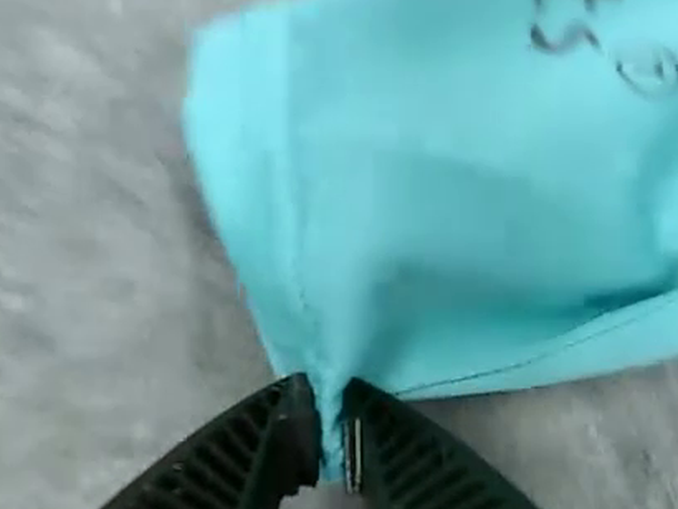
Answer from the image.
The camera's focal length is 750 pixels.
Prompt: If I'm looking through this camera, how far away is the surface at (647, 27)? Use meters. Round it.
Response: The depth is 0.15 meters.

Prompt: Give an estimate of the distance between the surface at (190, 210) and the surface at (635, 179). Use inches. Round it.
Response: It's about 4 inches.

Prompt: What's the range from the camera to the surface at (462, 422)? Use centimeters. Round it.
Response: Roughly 16 centimeters.

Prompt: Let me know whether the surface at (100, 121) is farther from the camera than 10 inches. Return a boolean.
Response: false

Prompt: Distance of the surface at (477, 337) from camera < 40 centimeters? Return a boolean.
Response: true

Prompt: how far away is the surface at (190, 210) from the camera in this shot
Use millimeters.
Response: It's roughly 155 millimeters from the lens.

